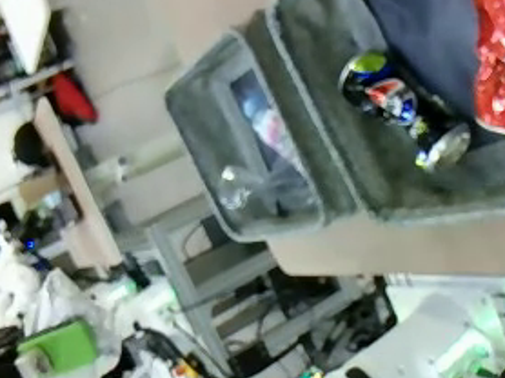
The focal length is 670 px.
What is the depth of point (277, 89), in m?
0.614
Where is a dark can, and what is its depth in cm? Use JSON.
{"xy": [378, 86], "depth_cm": 53.6}
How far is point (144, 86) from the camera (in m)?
3.964
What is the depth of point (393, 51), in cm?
56.1
